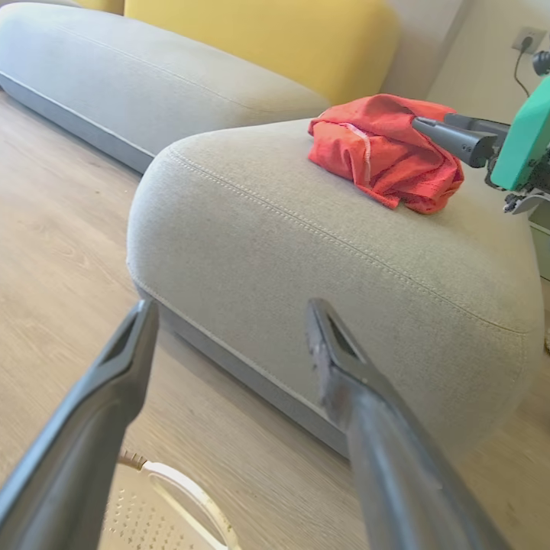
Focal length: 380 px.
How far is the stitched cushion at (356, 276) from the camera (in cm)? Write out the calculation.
Physical size ≈ 54.3 cm
Edges: (133, 203), (542, 338)
Size in pixels = √((542 - 133)² + (338 - 203)²) = 431 px
Distance = focal length · physical size / size in pixels = 380 · 54.3 / 431 = 47.9 cm
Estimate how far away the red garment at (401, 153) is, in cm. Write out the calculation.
Physical size ≈ 18.3 cm
Edges: (314, 137), (460, 164)
Size in pixels = √((460 - 314)² + (164 - 137)²) = 148 px
Distance = focal length · physical size / size in pixels = 380 · 18.3 / 148 = 47.0 cm
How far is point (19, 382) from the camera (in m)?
0.545
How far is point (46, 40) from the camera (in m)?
1.127
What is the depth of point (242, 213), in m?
0.472
